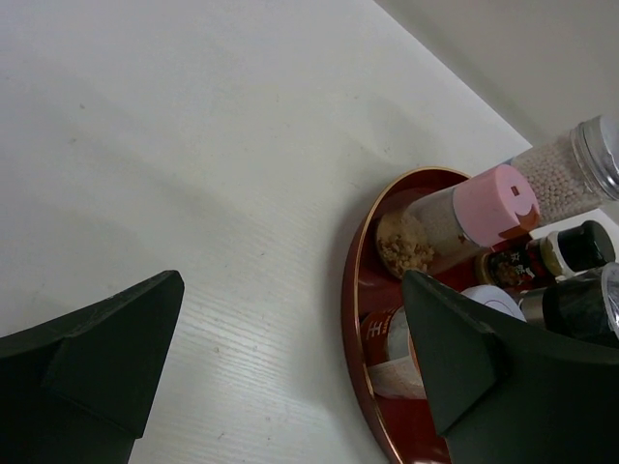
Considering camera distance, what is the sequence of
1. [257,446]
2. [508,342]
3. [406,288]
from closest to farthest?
[508,342] < [406,288] < [257,446]

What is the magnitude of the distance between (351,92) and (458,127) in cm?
17.4

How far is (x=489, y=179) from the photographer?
0.787ft

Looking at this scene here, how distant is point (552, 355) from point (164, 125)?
9.73 inches

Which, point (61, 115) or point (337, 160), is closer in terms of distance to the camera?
point (61, 115)

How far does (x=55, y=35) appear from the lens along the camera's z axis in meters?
0.229

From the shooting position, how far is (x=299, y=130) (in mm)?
313

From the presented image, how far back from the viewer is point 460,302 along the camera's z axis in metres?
0.106

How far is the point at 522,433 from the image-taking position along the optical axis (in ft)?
0.227

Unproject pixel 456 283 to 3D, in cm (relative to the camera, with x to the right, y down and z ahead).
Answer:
(14.5, 4.4, 35.5)

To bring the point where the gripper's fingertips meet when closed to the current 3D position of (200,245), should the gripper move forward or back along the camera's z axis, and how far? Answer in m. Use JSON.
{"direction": "forward", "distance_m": 0.086}

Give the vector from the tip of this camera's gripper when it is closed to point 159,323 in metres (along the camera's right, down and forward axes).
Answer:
(-0.045, 0.013, -0.020)

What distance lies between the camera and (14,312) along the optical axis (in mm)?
175

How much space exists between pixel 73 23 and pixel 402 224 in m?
0.265

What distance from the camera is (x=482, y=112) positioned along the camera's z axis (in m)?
0.513

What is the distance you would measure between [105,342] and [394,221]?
252 millimetres

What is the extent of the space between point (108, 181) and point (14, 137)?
0.162 ft

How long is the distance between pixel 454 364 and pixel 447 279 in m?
0.267

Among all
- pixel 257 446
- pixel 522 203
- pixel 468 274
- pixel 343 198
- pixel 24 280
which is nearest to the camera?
pixel 24 280

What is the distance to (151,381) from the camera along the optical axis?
12.2 cm

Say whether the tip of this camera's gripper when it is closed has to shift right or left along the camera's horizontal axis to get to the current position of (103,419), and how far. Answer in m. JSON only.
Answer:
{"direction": "left", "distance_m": 0.045}

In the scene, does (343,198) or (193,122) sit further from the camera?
(343,198)

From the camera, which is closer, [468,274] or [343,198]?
[343,198]

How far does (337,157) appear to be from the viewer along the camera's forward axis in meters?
0.328

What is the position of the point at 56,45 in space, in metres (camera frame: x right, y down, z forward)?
(-0.149, -0.117, 0.227)

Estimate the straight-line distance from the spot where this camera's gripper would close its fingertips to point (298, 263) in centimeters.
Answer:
12.1

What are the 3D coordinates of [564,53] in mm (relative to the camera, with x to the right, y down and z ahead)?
(331, -232, 471)
